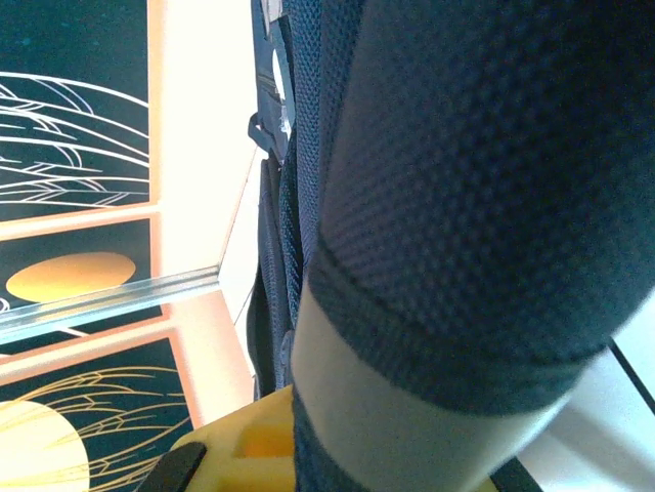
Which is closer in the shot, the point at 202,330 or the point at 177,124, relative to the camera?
the point at 177,124

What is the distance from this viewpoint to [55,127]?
0.39 metres

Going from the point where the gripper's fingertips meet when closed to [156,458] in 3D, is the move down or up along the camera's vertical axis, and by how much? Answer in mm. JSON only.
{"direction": "down", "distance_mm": 309}

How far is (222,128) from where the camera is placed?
47.1cm

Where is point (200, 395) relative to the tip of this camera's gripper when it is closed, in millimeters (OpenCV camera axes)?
(-232, 227, 636)

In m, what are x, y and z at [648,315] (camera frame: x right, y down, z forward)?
(0.130, 0.026, 0.161)

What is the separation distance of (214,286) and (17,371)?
0.34 m

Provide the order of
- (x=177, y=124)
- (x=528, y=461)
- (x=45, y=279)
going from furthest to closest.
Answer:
(x=45, y=279) > (x=177, y=124) > (x=528, y=461)

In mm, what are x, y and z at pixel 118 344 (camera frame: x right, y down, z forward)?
(-377, 170, 724)

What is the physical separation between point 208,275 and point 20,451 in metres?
0.40

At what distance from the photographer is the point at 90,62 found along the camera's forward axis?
0.34 m

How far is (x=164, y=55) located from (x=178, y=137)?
0.362 feet

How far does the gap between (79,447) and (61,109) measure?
0.54 m

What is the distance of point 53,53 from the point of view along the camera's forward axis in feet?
1.08

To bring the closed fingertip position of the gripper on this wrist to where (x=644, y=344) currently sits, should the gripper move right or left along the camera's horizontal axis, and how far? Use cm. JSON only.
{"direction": "right", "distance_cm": 12.9}

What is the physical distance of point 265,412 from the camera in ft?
0.24

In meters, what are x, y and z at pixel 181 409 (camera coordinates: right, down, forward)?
(-0.257, 0.280, 0.709)

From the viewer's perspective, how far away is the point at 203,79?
400 mm

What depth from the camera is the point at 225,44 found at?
373 millimetres

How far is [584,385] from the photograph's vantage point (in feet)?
0.63

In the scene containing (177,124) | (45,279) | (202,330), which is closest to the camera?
(177,124)

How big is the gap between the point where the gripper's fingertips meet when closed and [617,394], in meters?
0.16

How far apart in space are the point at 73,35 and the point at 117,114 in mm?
89

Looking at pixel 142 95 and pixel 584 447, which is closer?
pixel 584 447

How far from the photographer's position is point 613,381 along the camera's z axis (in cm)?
17.9

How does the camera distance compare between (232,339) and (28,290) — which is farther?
(232,339)

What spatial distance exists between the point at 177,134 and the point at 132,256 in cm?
29.1
